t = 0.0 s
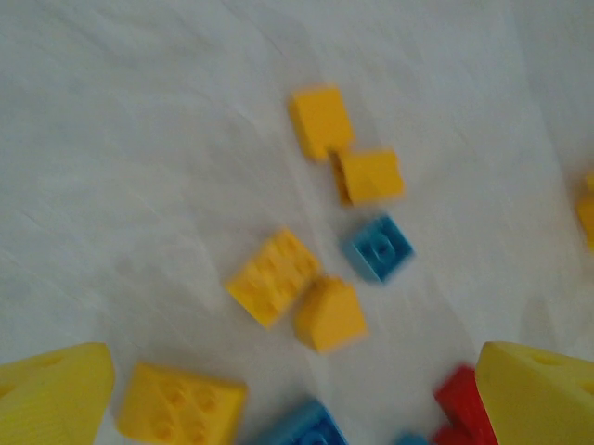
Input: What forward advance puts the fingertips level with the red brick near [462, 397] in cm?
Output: 8.8 cm
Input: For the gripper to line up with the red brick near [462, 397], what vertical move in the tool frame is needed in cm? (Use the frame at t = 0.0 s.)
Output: down by 12.7 cm
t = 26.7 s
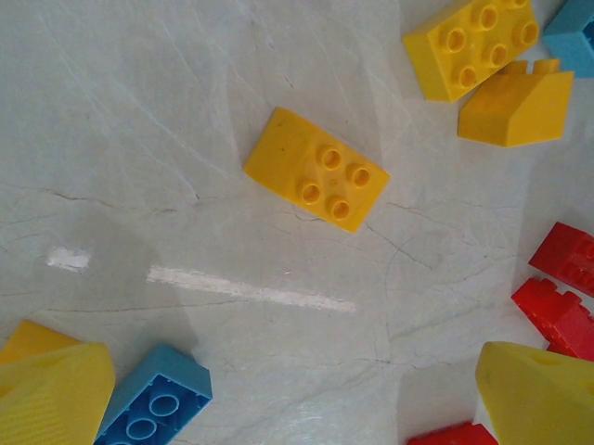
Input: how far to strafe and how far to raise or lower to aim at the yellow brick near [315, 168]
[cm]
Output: right by 0.9 cm, then up by 2.7 cm
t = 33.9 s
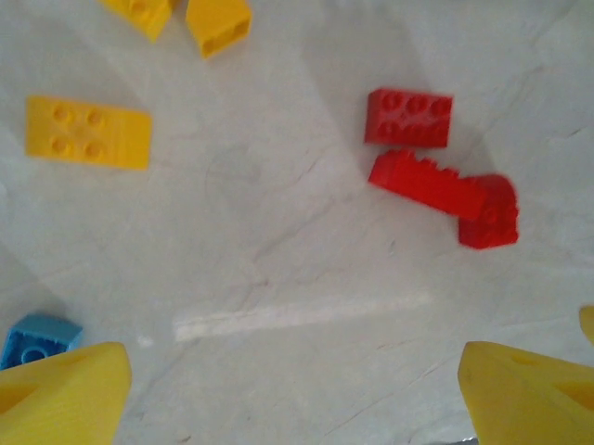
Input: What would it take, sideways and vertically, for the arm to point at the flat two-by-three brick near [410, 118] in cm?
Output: right by 7.0 cm, then up by 3.4 cm
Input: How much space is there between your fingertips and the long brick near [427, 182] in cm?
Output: 15.5 cm
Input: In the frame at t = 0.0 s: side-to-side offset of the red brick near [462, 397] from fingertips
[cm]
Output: right by 10.8 cm
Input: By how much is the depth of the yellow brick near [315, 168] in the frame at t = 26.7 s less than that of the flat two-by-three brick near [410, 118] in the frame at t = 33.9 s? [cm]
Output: 6.8 cm
